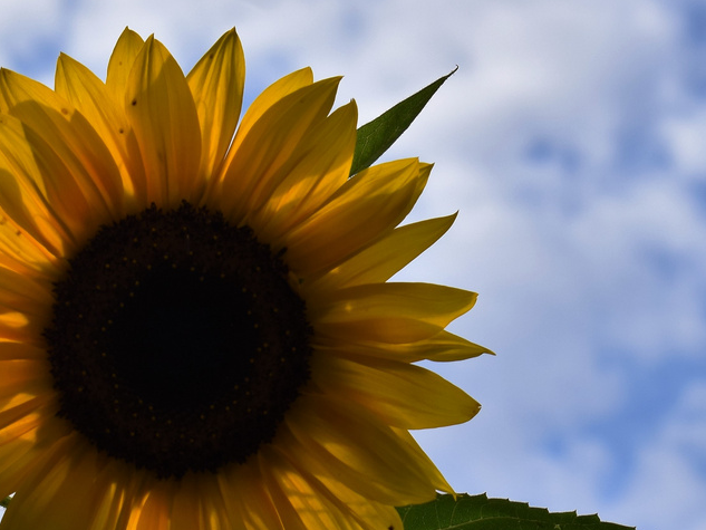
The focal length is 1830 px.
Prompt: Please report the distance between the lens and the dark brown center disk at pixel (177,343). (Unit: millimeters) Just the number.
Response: 566

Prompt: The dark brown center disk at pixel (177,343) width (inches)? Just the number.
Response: 3.1

